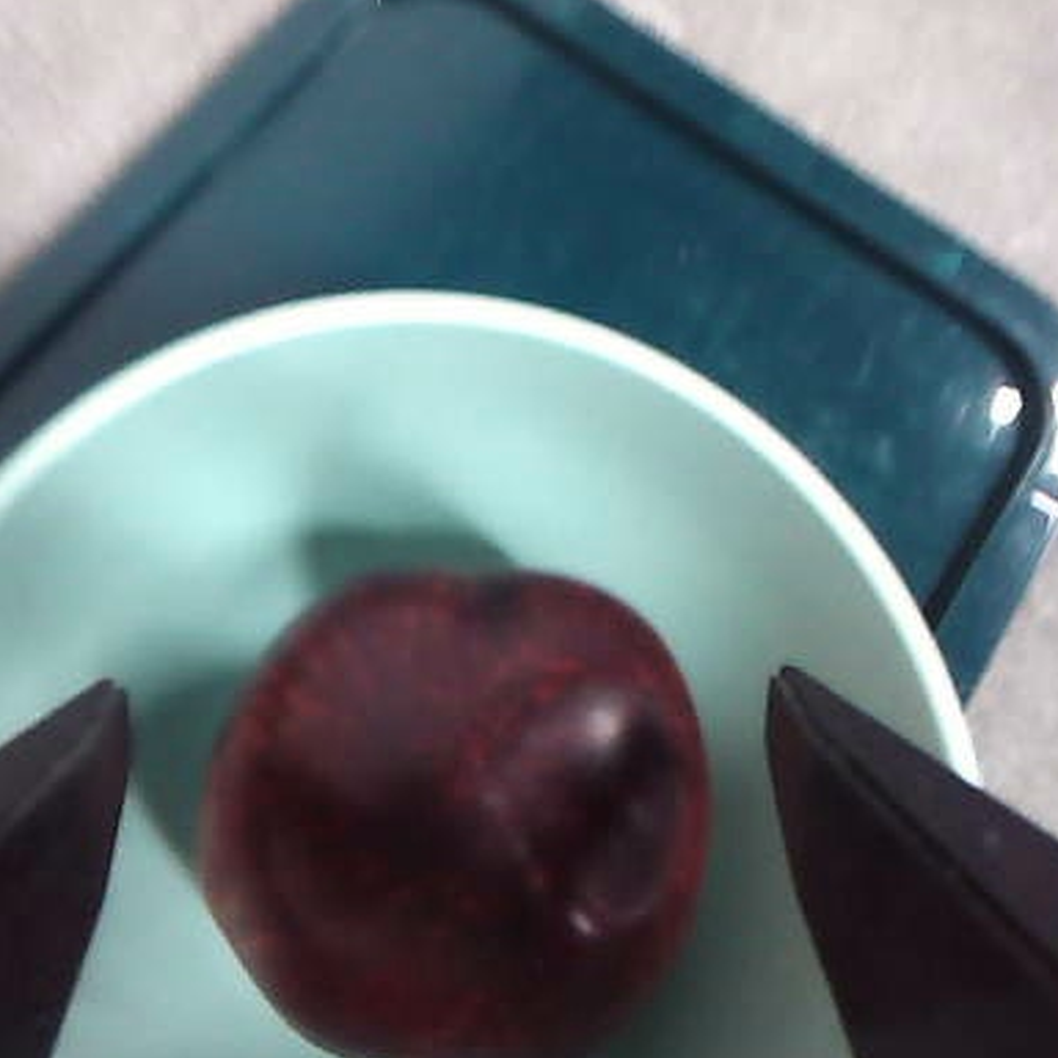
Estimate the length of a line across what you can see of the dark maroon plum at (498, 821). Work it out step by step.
Actual size ≈ 5.8 cm
Endpoints: (205, 821), (706, 821)
Size in the image = 706 - 205 = 501 px
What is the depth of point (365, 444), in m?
0.171
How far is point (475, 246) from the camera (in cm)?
22.1
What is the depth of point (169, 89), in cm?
22.7
